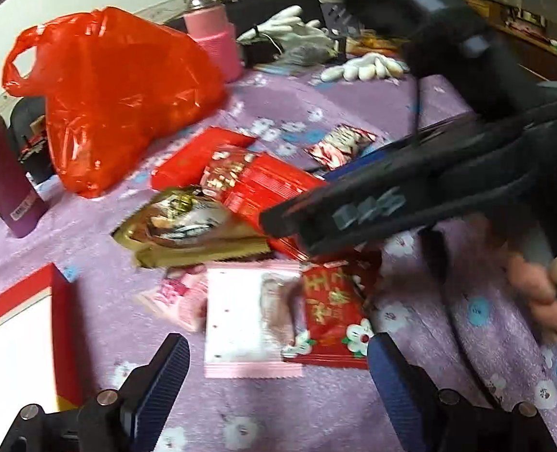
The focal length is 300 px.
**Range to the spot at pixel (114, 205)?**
Maybe 276 millimeters.

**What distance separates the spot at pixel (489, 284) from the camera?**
Roughly 157 millimeters from the viewpoint.

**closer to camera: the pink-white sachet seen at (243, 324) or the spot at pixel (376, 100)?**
the pink-white sachet seen at (243, 324)

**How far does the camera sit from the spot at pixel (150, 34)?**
It's 302 millimeters away.

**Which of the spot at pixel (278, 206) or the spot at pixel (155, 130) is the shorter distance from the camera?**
The spot at pixel (278, 206), it seems.

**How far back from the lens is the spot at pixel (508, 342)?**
About 128 millimeters from the camera.

